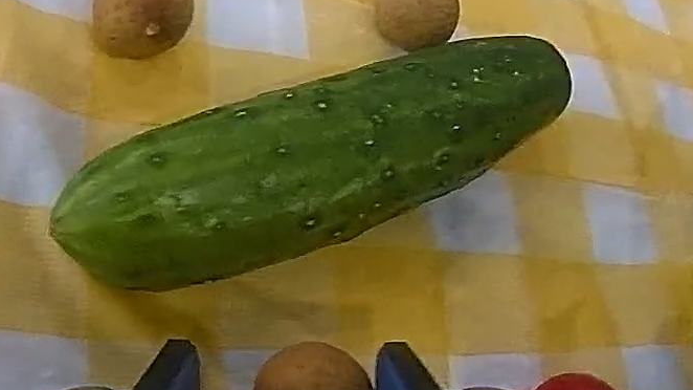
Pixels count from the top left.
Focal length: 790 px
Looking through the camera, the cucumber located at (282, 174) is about 16 centimeters away.
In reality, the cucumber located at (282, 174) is 4 centimeters wide.
